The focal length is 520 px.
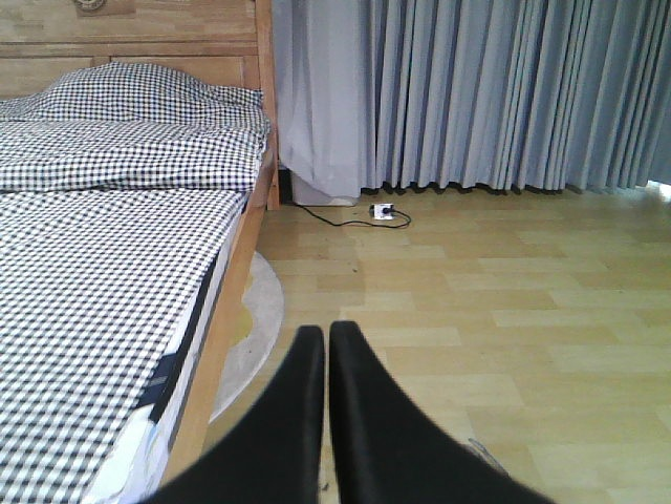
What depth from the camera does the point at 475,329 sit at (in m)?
1.613

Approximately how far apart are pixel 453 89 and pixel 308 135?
751mm

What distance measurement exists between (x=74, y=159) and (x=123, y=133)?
20.7 cm

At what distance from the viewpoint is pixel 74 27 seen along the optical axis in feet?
7.304

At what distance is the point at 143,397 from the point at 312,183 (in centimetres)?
182.3

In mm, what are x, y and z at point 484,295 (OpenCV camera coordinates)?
(550, 225, 1786)

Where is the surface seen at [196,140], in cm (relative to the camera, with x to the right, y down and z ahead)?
(-40.3, -28.3, 163.9)

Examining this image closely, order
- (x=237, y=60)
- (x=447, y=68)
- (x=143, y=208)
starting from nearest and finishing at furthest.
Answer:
1. (x=143, y=208)
2. (x=237, y=60)
3. (x=447, y=68)

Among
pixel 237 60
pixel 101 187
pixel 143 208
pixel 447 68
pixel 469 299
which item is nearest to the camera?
pixel 143 208

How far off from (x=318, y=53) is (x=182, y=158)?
3.596 feet

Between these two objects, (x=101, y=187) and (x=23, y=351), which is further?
(x=101, y=187)

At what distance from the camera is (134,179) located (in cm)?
148.6

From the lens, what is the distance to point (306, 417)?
0.078m

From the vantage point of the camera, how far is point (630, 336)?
66.12 inches

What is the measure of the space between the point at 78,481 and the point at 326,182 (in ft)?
6.517

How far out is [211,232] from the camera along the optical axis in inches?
44.85

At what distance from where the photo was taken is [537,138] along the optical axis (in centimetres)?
267.2

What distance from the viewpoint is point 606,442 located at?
1.294 metres

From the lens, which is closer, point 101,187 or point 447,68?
point 101,187

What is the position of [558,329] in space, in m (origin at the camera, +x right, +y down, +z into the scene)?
(0.766, 0.325, 1.716)

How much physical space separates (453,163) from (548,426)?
65.09 inches

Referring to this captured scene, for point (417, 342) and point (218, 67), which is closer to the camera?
point (417, 342)

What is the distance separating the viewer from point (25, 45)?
2250 millimetres
